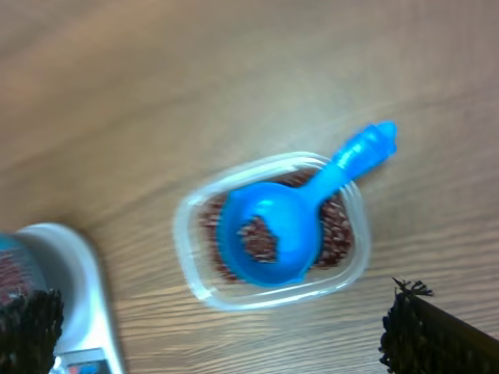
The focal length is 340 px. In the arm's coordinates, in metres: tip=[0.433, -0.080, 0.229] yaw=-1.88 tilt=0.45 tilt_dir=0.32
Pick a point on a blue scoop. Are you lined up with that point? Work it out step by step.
Blue scoop: at (287, 206)
Going straight down, the gripper lands at: (294, 210)
Gap right in the picture ≈ -0.007 m
Gap up in the picture ≈ 0.003 m
Picture right, in the arm's axes = (cos(yaw), sin(yaw)) = (cos(-1.88), sin(-1.88)) = (-0.304, -0.953)
Picture up, in the arm's axes = (-sin(yaw), cos(yaw)) = (0.953, -0.304)
Move = gap right × picture right + gap up × picture up = -0.007 × (-0.304, -0.953) + 0.003 × (0.953, -0.304) = (0.005, 0.006) m
New position = tip + move = (0.433, -0.080) + (0.005, 0.006) = (0.438, -0.074) m
Length of the move = √(0.005² + 0.006²) = 0.008 m
Lined up (within 0.02 m)? 0.008 < 0.02, so yes
